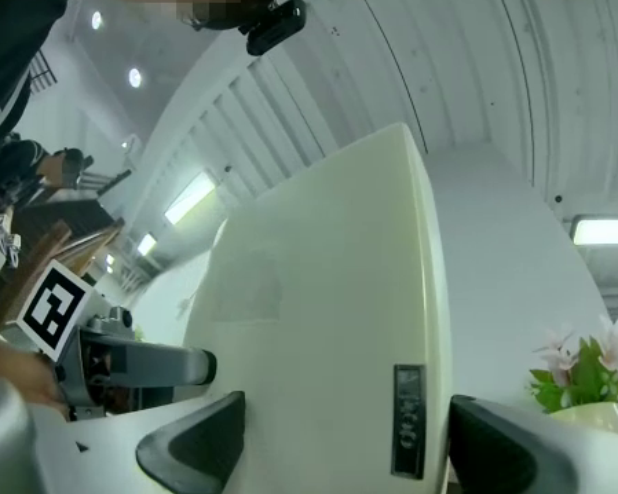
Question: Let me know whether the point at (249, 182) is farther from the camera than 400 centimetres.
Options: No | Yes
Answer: No

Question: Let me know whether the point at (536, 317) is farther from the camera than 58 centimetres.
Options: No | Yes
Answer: No

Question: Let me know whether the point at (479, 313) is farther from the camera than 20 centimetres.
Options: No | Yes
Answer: Yes

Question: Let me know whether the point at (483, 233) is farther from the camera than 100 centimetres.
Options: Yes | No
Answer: No

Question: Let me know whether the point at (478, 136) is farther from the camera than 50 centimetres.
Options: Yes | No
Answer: Yes

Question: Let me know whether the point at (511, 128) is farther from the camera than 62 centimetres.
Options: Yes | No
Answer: Yes

